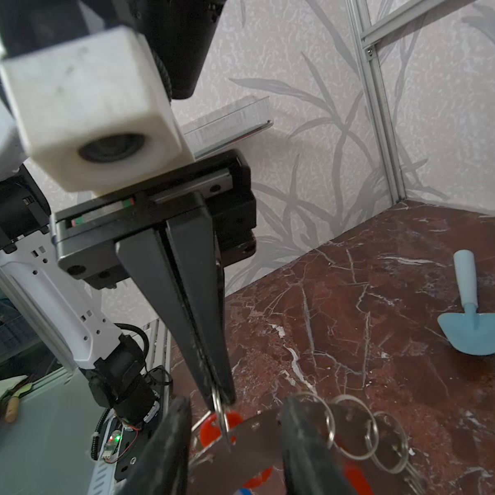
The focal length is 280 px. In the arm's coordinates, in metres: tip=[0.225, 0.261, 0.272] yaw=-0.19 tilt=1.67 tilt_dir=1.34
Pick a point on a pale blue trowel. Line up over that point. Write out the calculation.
Pale blue trowel: pixel (474, 331)
Spot straight below the gripper: (229, 408)
Offset right in the picture ≈ 0.239 m
Offset up in the picture ≈ 0.232 m
Picture right, in the arm's axes = (cos(yaw), sin(yaw)) = (cos(-0.19), sin(-0.19)) = (0.982, -0.189)
Picture up, in the arm's axes = (-sin(yaw), cos(yaw)) = (0.189, 0.982)
Move = offset right × picture right + offset up × picture up = 0.239 × (0.982, -0.189) + 0.232 × (0.189, 0.982) = (0.279, 0.183) m
Goal = tip + move = (0.225, 0.261) + (0.279, 0.183) = (0.504, 0.444) m
Length of the move = √(0.279² + 0.183²) = 0.334 m
Already lined up (within 0.02 m)? 0.334 ≥ 0.02, so no
